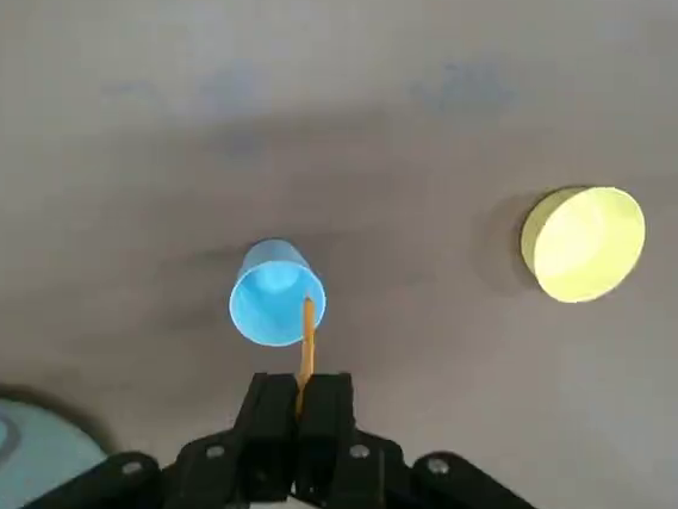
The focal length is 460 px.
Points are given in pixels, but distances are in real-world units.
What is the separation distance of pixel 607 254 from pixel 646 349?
0.586 ft

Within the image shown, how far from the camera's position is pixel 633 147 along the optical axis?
46.9cm

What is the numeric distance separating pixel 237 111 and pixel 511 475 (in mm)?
566

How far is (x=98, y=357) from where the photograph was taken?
0.444 m

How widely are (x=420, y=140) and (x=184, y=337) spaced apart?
29.7 centimetres

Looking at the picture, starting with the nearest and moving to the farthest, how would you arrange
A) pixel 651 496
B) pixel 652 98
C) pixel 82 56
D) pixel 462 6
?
1. pixel 82 56
2. pixel 462 6
3. pixel 652 98
4. pixel 651 496

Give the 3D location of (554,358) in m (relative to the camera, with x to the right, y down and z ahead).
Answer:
(0.257, 0.124, 0.551)

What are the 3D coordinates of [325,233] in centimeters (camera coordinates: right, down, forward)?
(-1.3, -2.0, 44.1)

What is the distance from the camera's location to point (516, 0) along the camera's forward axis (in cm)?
39.8

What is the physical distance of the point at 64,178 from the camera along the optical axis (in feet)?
1.249

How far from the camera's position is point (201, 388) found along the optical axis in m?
0.477

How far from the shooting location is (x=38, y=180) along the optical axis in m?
0.378

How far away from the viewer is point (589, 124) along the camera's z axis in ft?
1.480

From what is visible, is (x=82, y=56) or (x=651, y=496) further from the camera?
(x=651, y=496)

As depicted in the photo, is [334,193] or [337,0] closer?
[337,0]

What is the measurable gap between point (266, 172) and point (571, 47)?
11.86 inches

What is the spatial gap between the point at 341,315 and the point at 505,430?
28.1cm

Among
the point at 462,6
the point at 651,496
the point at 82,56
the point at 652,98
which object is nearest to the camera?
the point at 82,56

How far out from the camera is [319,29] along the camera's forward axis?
37.7 centimetres

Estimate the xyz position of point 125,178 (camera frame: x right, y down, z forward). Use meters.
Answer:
(-0.182, -0.065, 0.390)

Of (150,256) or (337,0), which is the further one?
(150,256)

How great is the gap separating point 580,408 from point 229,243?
1.601 ft

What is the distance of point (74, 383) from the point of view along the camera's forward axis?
450 mm
